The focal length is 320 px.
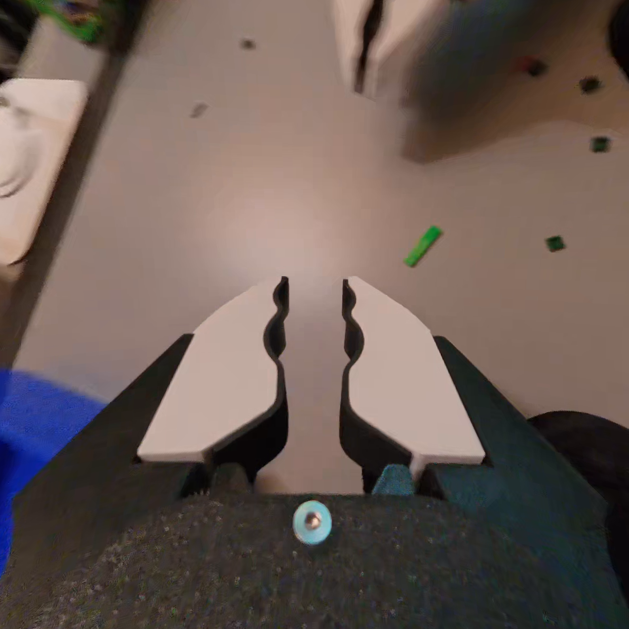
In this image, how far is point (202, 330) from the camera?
0.312ft

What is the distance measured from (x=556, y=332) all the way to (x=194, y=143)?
334mm

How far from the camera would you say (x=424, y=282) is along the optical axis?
220mm

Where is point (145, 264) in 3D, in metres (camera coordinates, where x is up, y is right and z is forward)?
(0.049, -0.160, 0.303)

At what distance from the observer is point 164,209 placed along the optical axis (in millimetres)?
304

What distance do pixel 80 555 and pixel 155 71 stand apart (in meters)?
0.430

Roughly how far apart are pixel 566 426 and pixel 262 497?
0.191m

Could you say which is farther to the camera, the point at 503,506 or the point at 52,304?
the point at 52,304

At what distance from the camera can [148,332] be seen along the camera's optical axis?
0.292m

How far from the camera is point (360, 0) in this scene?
16.3 cm

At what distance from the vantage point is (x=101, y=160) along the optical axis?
0.340 m

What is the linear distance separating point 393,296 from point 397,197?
0.075m

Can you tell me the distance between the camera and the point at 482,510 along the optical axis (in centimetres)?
5.6

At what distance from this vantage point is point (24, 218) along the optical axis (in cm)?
36.2

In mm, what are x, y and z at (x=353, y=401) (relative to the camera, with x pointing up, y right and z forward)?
(-20, 9, 74)

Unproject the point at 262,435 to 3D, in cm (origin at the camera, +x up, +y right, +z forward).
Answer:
(-2.6, -1.1, 7.1)

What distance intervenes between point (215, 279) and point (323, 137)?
15.0 centimetres

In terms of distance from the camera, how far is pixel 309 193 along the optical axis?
256 millimetres

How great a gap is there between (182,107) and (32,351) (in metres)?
0.295
